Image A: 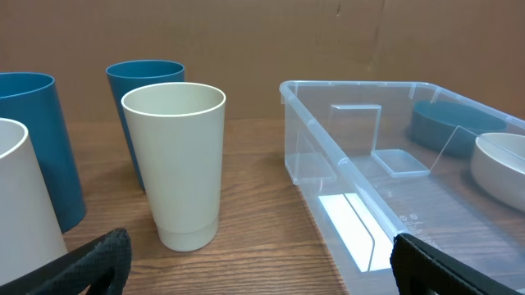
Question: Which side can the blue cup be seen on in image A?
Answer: left

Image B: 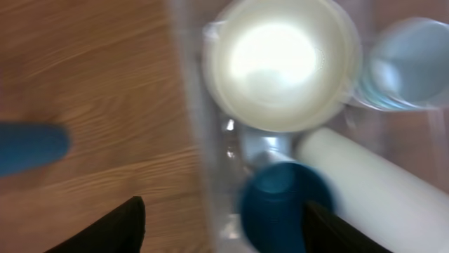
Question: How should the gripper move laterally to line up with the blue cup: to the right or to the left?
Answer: left

